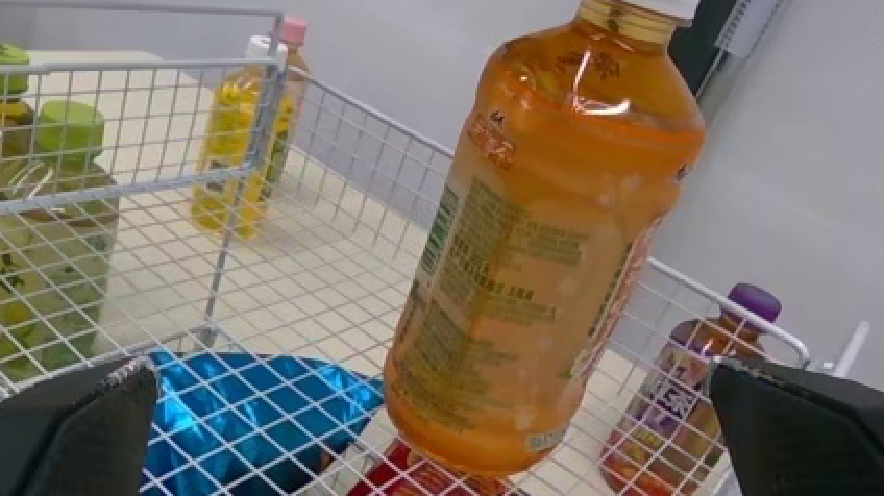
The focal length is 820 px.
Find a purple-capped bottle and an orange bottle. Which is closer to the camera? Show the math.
Purple-capped bottle: pixel (670, 399), depth: about 48.8 cm
Orange bottle: pixel (582, 138), depth: about 19.7 cm
Compare the depths: 19.7 < 48.8
Answer: orange bottle
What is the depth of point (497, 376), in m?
0.230
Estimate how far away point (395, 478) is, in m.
0.333
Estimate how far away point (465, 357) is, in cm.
23.0
